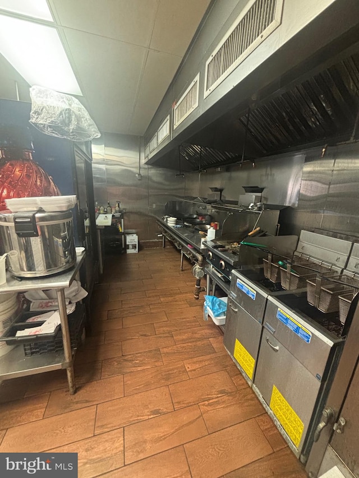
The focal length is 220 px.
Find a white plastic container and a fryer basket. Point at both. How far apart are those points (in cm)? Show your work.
White plastic container: pixel (220, 318), depth ≈ 171.3 cm
Fryer basket: pixel (302, 274), depth ≈ 120.5 cm
Difference across the image ≈ 54.3 cm
Depth difference = 171.3 - 120.5 = 50.8 cm
Distance = √(difference across the image² + depth difference²) = √(54.3² + 50.8²) = 74.4 cm
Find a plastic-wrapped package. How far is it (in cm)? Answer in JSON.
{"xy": [60, 115], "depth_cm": 132.6}
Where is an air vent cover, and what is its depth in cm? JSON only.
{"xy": [187, 102], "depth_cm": 156.4}
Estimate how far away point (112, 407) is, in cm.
123.0
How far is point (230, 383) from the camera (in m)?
1.369
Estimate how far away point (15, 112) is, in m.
1.330
